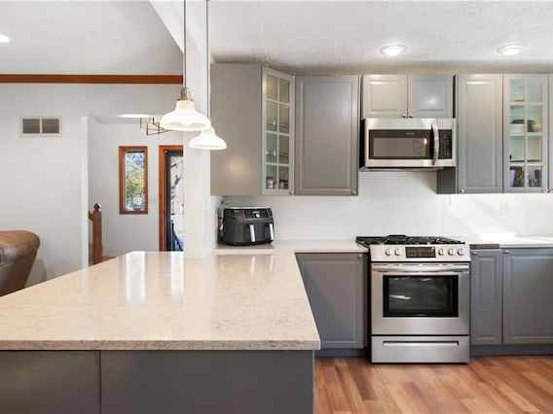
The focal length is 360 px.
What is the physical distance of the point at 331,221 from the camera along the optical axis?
11.1 feet

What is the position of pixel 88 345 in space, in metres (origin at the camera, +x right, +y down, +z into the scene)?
(-0.48, 0.35, 0.92)

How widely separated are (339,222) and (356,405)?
5.27 ft

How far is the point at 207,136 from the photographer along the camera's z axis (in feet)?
6.63

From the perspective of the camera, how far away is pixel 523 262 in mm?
2832

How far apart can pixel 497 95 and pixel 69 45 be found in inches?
137

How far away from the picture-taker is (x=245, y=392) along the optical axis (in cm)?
95

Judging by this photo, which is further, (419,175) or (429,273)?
(419,175)

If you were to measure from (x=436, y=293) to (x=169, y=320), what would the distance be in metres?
2.31

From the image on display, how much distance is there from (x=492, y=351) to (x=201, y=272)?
2492 millimetres

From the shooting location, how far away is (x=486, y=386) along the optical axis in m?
2.40

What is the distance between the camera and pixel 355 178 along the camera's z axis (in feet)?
9.98

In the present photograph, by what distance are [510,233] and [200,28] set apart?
10.3ft

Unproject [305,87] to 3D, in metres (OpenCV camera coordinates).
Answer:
(0.24, -0.99, 3.02)

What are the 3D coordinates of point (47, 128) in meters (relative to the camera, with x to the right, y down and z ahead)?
(-2.34, -0.80, 3.73)

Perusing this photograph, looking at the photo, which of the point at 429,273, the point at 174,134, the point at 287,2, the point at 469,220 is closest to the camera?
the point at 287,2

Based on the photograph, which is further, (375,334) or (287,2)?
(375,334)

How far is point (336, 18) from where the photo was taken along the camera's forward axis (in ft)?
7.20

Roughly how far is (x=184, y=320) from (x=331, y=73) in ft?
8.99

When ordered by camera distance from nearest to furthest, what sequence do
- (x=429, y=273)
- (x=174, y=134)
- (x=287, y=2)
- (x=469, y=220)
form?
(x=287, y=2), (x=429, y=273), (x=469, y=220), (x=174, y=134)

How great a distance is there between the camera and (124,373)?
3.07ft

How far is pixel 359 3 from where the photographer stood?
202cm
